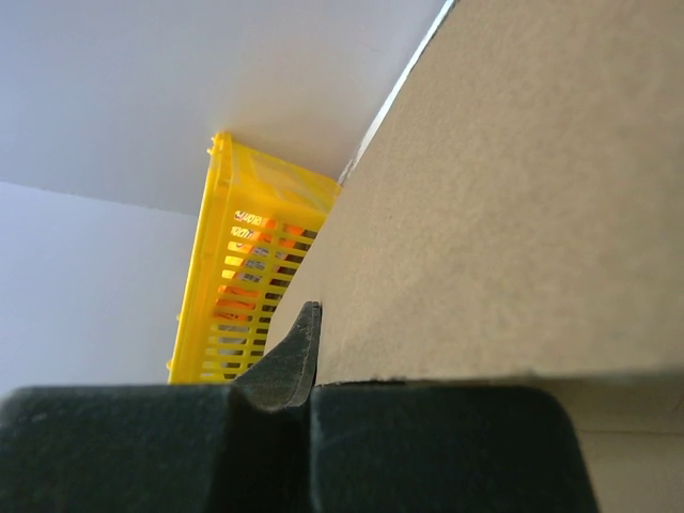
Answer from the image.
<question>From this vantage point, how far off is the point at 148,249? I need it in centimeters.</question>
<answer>86.8cm</answer>
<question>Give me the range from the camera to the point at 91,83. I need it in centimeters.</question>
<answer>62.5cm</answer>
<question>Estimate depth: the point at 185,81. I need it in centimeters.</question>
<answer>63.5cm</answer>
